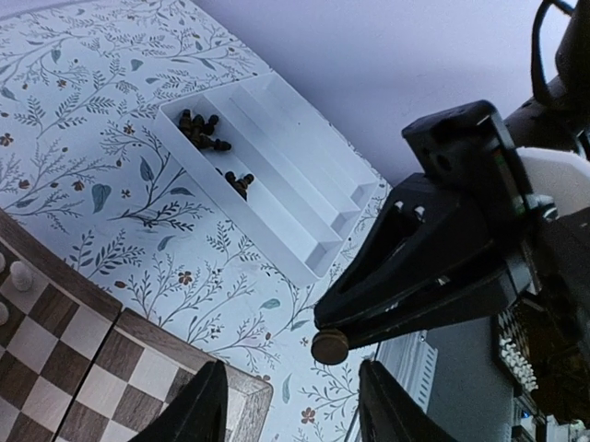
Which has the lower depth value, the point at [368, 116] or the point at [166, 168]?
a. the point at [166, 168]
b. the point at [368, 116]
Answer: a. the point at [166, 168]
Which has the lower depth value, the point at [147, 353] or the point at [368, 30]?
a. the point at [147, 353]
b. the point at [368, 30]
Answer: a. the point at [147, 353]
Estimate, in the real 3D scene, the distance from the point at [166, 86] to the point at [222, 250].
a. 122 millimetres
b. 247 millimetres
Answer: b. 247 millimetres
